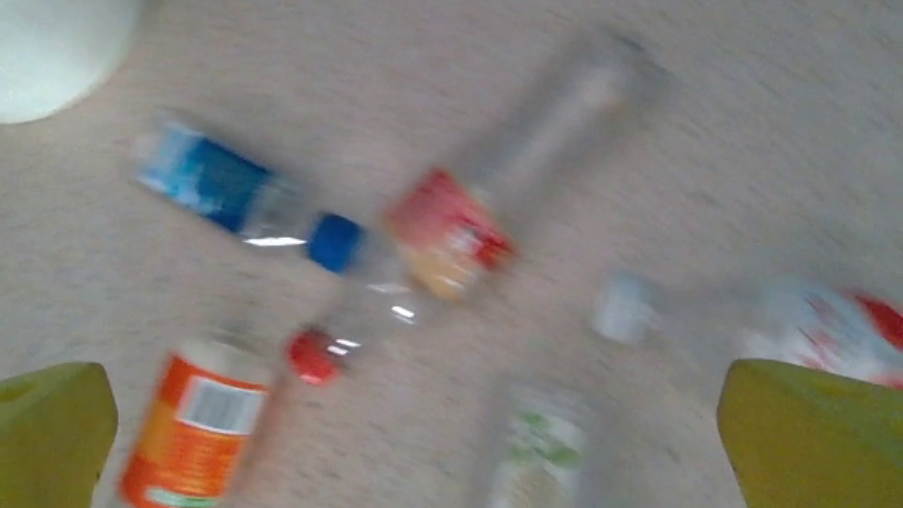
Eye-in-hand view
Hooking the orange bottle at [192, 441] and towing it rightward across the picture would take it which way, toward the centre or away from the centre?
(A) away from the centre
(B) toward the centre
(B)
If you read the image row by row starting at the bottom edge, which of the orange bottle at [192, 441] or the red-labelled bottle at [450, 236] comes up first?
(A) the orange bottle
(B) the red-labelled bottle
(A)
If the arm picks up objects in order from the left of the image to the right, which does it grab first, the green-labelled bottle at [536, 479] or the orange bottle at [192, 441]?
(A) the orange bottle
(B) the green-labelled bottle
(A)
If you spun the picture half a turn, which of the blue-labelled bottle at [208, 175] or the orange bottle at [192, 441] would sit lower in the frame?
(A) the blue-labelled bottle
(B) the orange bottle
(A)
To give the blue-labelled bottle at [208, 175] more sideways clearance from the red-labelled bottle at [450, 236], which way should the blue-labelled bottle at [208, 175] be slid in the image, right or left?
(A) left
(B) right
(A)
